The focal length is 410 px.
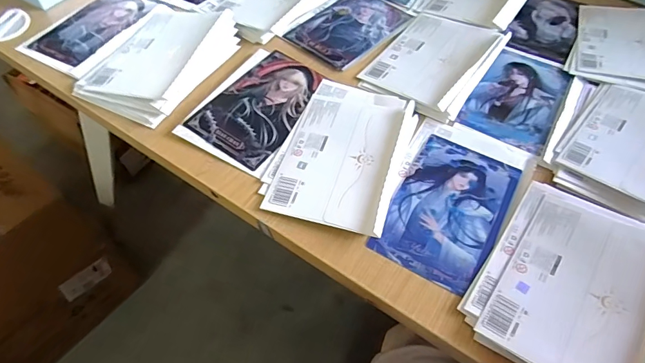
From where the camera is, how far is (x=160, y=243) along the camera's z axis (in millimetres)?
1231

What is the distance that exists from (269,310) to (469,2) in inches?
33.17

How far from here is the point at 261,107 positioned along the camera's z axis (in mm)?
507

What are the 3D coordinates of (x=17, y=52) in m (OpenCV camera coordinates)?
(-0.415, -0.175, 0.570)

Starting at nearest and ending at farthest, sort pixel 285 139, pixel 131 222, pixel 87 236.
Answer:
pixel 285 139 → pixel 87 236 → pixel 131 222

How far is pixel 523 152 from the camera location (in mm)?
474

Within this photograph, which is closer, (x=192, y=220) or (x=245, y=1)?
(x=245, y=1)

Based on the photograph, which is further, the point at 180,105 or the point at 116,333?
the point at 116,333

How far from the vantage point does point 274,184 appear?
1.455ft

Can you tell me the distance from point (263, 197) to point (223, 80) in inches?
7.37

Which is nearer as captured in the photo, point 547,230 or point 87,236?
point 547,230

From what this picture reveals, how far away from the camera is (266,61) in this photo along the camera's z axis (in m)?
0.556

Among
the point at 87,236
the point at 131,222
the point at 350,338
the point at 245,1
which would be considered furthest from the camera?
the point at 131,222

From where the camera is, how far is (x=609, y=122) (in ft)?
1.622

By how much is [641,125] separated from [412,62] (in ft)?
0.931

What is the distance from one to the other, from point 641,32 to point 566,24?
3.90 inches

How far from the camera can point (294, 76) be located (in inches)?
21.32

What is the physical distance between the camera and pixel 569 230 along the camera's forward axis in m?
0.401

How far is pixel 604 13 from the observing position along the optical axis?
25.00 inches

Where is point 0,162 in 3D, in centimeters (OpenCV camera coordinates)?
(-74.4, -4.4, 96.8)

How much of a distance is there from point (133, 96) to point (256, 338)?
754 millimetres

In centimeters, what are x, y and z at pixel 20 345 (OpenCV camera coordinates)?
(-64.9, 35.4, 89.6)

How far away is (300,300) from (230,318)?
0.187 metres
